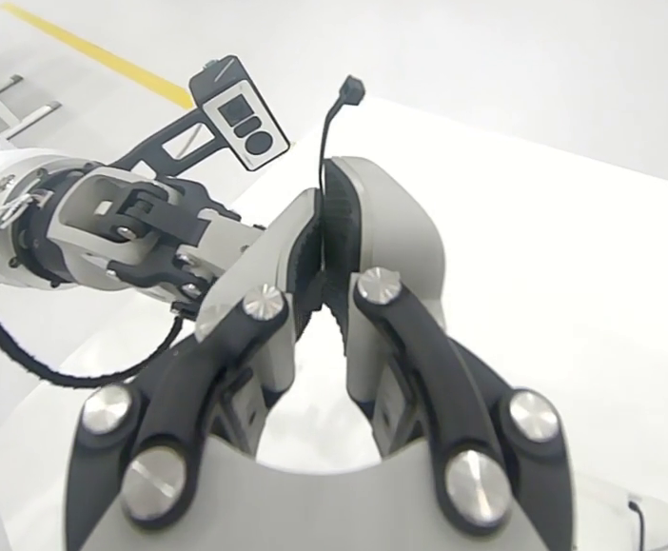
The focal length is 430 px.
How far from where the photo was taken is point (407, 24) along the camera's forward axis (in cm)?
184.8

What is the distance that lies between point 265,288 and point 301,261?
1.8cm

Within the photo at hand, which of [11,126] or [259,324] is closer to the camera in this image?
[259,324]

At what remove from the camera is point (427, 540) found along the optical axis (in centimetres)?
6.4

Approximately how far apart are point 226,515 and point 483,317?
1.165 ft

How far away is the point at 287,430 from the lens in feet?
1.250

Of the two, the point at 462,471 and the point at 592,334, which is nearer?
the point at 462,471

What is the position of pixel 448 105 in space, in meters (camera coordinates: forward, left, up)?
(1.514, -0.433, 0.650)

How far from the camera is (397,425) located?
8.9 centimetres

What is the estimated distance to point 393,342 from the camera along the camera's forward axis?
8.5cm

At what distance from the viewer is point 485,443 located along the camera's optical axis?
7.1 centimetres

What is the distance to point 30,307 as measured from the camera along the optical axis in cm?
155.7

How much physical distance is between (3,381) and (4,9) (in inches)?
166.26

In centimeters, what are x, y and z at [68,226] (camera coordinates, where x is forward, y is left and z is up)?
(18.0, 11.6, 2.2)

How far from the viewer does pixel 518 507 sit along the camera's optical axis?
66 mm

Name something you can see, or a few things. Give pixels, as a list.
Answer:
- thin black zip tie (352, 91)

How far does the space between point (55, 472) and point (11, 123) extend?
2.544 metres

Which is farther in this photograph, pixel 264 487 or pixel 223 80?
pixel 223 80
